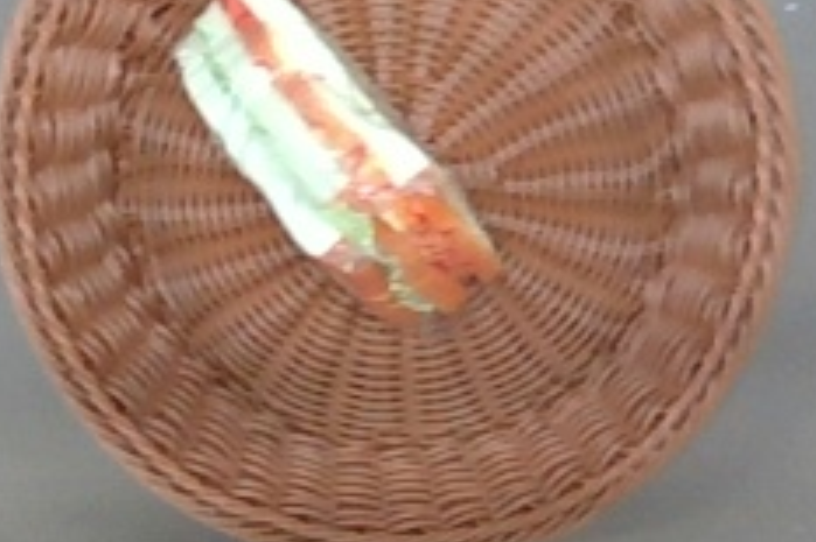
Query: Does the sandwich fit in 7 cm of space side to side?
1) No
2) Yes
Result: 2) Yes
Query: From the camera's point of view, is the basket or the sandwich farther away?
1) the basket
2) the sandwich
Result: 1) the basket
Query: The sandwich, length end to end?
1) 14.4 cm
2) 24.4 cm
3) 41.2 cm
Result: 1) 14.4 cm
